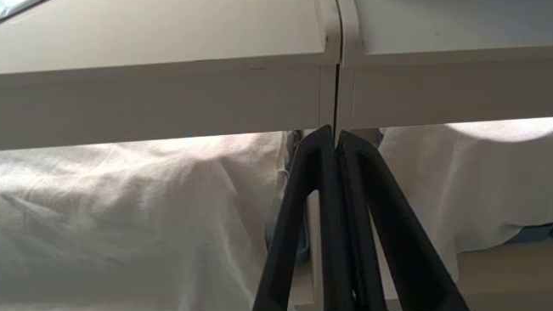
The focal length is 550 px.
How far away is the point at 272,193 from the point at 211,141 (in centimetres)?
11.7

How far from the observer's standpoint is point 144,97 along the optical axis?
52.1 centimetres

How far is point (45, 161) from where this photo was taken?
0.830 metres

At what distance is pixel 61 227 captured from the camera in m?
0.822

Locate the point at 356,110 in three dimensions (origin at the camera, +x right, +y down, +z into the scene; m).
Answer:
(0.078, -0.044, 0.556)

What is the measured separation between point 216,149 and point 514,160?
42.4 cm

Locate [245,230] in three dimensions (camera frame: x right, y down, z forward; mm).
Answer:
(-48, 113, 831)

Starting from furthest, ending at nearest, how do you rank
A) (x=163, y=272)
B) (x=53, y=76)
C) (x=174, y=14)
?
(x=163, y=272), (x=174, y=14), (x=53, y=76)

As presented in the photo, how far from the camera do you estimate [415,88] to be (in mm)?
532

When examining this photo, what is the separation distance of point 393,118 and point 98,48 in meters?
0.292

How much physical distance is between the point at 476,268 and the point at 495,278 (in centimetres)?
3.3

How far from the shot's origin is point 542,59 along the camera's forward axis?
51.0 centimetres

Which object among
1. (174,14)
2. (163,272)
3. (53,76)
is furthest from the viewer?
(163,272)

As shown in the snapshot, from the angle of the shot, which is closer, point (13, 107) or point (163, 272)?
point (13, 107)

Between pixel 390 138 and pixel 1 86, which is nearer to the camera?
pixel 1 86

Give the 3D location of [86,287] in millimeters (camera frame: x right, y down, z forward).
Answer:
(-297, 205, 860)

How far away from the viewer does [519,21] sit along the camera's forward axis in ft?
1.712

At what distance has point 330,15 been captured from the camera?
49.0cm

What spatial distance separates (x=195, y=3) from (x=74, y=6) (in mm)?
122

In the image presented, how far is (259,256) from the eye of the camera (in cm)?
83.3

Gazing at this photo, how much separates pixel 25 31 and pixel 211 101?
0.188 m

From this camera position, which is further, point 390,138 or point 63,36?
point 390,138

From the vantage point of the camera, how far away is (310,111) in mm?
554
